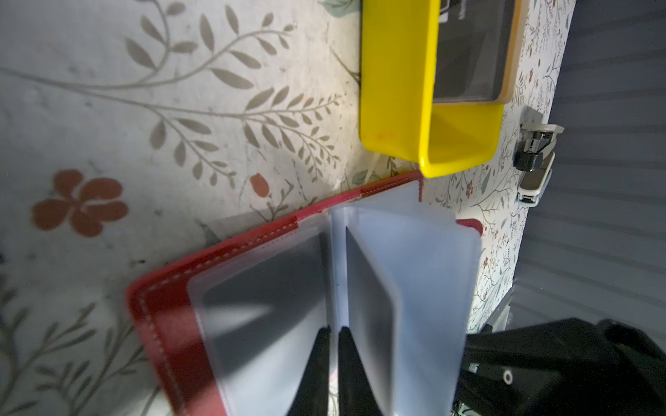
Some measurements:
Question: Estimate the extra distance from the camera to the surface at (580, 19) compared with the surface at (60, 79). Round it.
Answer: 39 cm

Question: How much larger is the depth of the surface at (450, 103) than that of the surface at (80, 236)? Round it.
Answer: 5 cm

Question: I need to know: is the surface at (312, 149) over 20 cm from the camera? Write 1 for yes and 0 for no.
Answer: 0

Question: what's the real distance the surface at (233, 102) to the surface at (450, 103)
Round it.
Answer: 9 cm

Question: distance camera the surface at (233, 102)
Round it.
Answer: 8 cm

Question: what depth is the surface at (124, 222) at
Round it.
Answer: 7 cm

